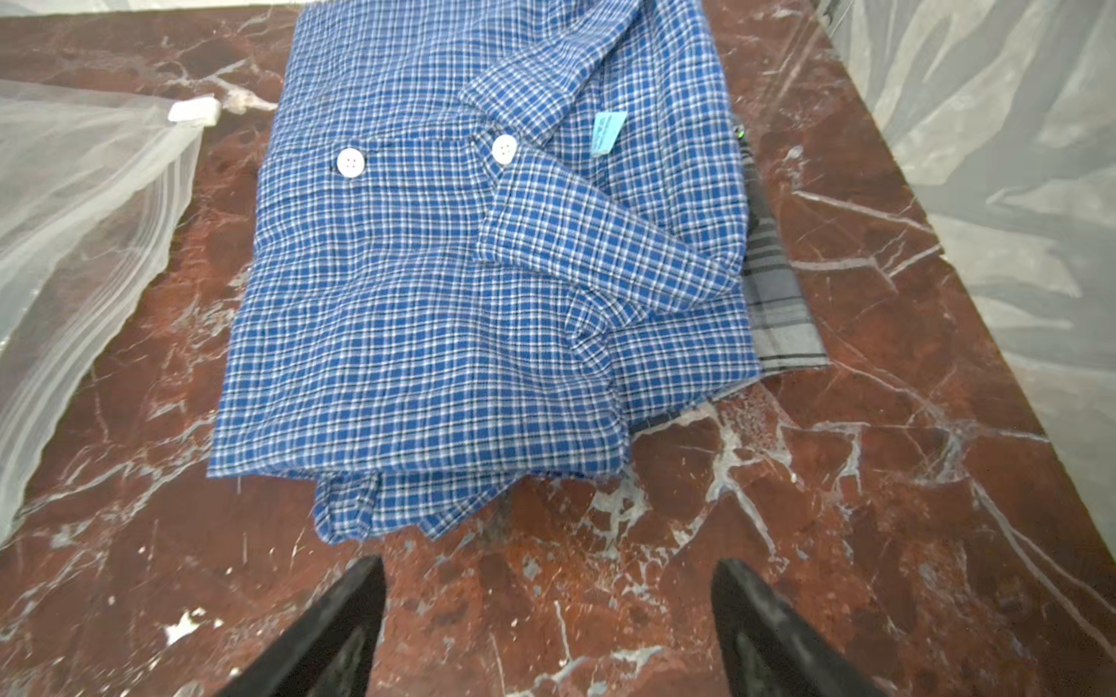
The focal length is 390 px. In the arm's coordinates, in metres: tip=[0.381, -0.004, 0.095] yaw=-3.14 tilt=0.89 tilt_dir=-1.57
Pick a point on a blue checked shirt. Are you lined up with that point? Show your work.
Blue checked shirt: pixel (482, 311)
Spot straight below the gripper: (548, 559)
Gap right in the image: about -0.030 m
Gap up in the image: about 0.092 m
Image right, in the arm's axes = (cos(yaw), sin(yaw)) = (cos(-3.14), sin(-3.14)) = (-1.000, -0.002)
Image up, in the arm's axes = (-sin(yaw), cos(yaw)) = (0.002, -1.000)
Move = gap right * image right + gap up * image up = -0.030 * (-1.000, -0.002) + 0.092 * (0.002, -1.000) = (0.030, -0.092) m
Target = tip + move = (0.381, -0.004) + (0.030, -0.092) = (0.411, -0.096) m
Distance to move = sqrt(0.030^2 + (-0.092)^2) = 0.097 m
Lined up (within 0.02 m)? 0.097 >= 0.02, so no
